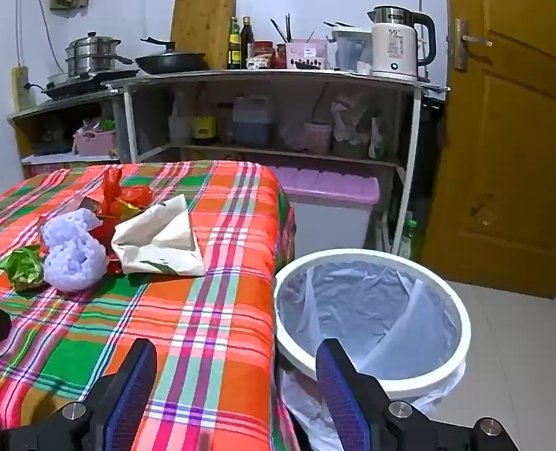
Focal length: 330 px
> Relative to the spot at pixel (64, 230), how far back does the spot at pixel (448, 312) sit? Answer in inches.
4.0
> Relative to the spot at pixel (120, 268), how far back does the spot at pixel (297, 162) sit? Answer in inches.
41.9
> Relative to the spot at pixel (445, 89), how far back does the spot at pixel (13, 144) sit? Answer in inches.
14.6
> How far is the spot at pixel (157, 182) from me, looking through this camera? Answer in inches.
22.2
> How much is the distance from the spot at pixel (448, 312) to the spot at pixel (120, 268)? Answer in inches.
15.1
